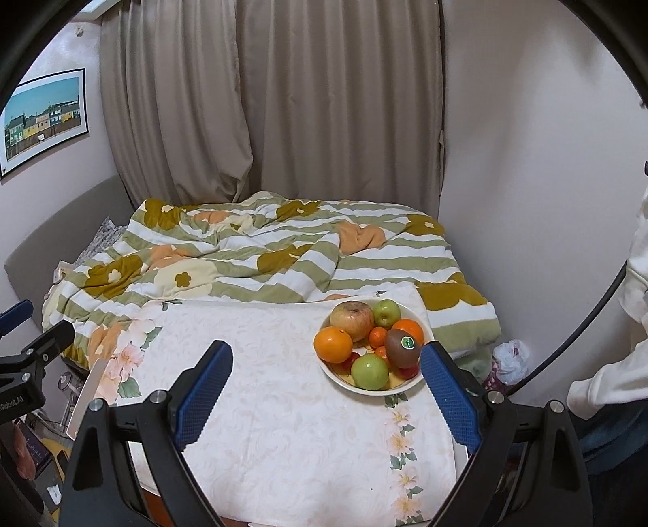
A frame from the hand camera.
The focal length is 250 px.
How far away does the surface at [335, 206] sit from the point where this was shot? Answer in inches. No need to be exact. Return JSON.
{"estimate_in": 51}
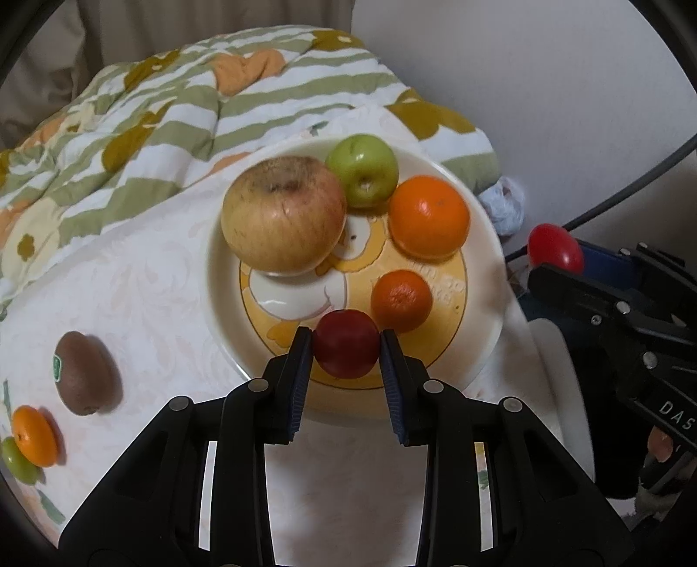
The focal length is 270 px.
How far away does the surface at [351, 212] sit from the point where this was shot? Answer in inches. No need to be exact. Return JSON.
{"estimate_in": 8}
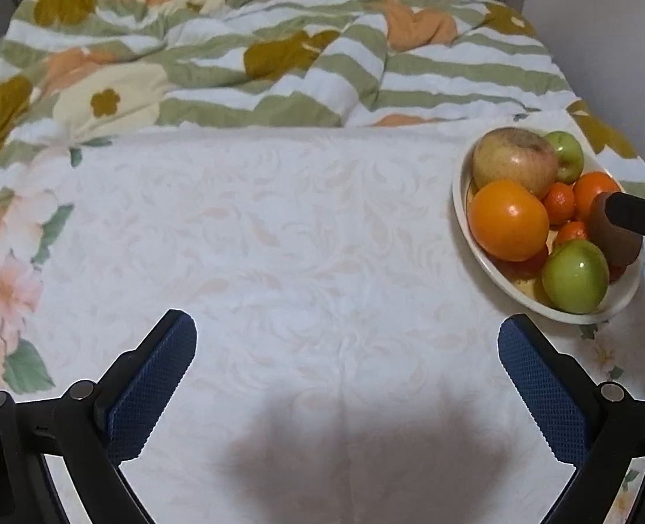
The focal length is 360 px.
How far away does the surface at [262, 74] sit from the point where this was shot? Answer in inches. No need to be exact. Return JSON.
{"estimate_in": 25}
